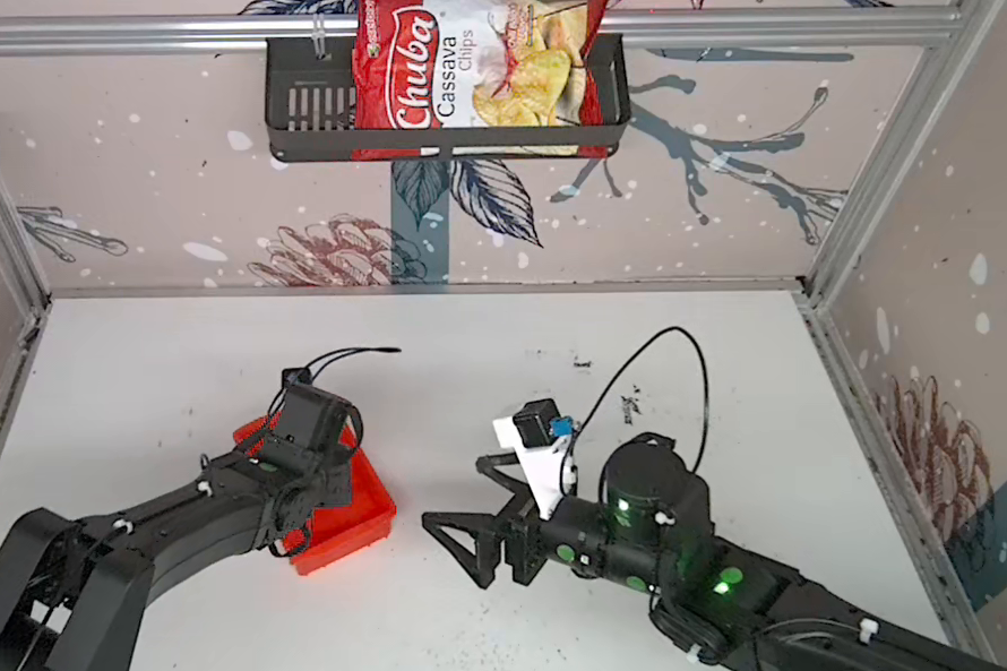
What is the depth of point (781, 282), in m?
1.283
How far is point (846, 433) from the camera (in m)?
1.073
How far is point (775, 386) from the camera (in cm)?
111.8
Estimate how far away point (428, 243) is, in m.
1.226
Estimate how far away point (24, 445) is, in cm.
107.8
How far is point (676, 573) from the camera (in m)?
0.594
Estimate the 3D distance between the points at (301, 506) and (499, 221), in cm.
63.4
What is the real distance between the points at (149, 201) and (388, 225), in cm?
34.0
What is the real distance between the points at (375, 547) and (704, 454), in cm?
50.5
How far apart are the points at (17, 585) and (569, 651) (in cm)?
60.5
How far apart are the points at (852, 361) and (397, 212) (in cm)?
69.6
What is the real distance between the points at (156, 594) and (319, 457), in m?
0.251
